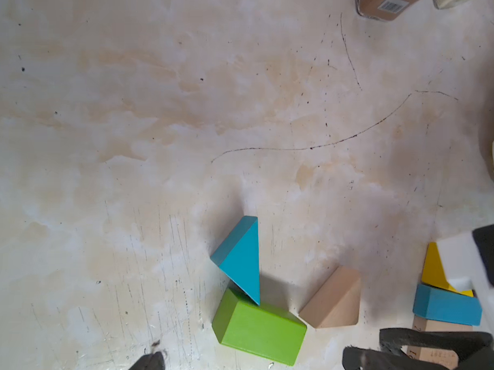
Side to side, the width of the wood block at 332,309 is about 4.9 centimetres.
